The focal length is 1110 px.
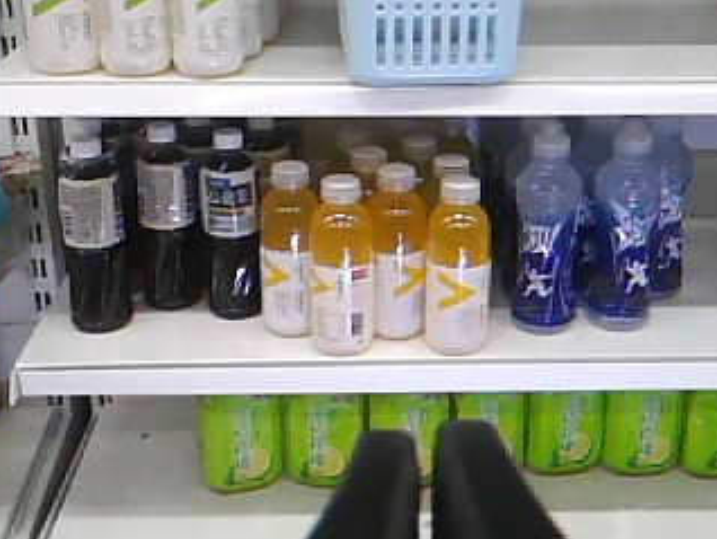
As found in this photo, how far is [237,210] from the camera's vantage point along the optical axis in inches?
47.03

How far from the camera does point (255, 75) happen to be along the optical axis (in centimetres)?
104.9

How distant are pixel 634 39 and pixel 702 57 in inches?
3.41

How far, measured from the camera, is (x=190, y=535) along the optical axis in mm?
1212

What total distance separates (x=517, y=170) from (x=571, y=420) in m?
0.346

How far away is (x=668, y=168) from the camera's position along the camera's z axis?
1.199m

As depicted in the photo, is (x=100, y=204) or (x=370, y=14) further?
(x=100, y=204)

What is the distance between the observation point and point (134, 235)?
1.243 m

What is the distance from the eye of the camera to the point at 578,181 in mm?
1149

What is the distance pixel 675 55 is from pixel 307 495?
617 millimetres

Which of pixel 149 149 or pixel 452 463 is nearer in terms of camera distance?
pixel 452 463

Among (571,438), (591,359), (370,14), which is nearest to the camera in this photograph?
(370,14)

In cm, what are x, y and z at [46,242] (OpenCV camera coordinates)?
(-38.8, -3.4, 141.4)

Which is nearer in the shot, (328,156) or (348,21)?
(348,21)

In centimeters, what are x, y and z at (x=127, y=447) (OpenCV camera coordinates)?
(-27.3, 21.2, 135.2)

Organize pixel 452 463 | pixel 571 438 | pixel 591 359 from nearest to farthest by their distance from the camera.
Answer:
pixel 452 463
pixel 591 359
pixel 571 438

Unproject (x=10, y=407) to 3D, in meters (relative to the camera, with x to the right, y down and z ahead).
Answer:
(-0.434, 0.172, 1.430)

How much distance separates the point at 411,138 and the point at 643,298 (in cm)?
30.9

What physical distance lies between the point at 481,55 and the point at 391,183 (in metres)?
0.197

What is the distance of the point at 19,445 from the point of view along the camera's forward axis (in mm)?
1365

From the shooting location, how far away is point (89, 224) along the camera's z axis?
1169 millimetres

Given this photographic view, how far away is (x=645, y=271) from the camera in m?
1.197

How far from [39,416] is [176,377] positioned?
33.7 cm
